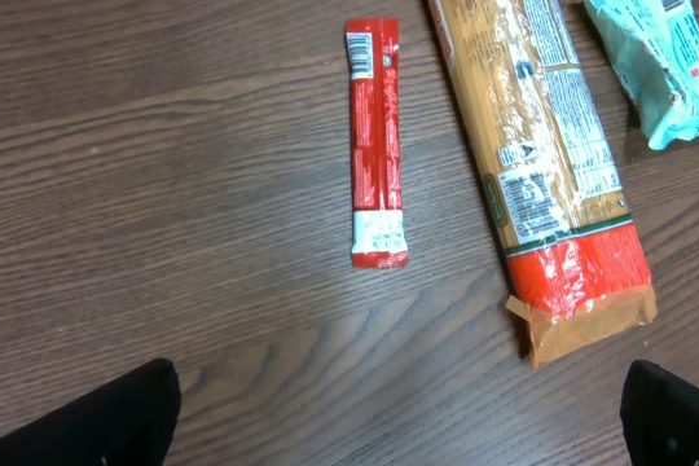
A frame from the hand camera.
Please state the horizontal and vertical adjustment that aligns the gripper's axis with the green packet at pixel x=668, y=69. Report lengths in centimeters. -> right: 17.4, then up: 5.0
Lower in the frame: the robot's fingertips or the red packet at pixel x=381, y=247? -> the robot's fingertips
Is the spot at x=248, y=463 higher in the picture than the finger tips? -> no
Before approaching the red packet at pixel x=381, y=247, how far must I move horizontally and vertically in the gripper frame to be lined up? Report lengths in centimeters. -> left: 0.8, then down: 4.5
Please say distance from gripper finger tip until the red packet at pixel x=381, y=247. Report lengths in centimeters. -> 15.7
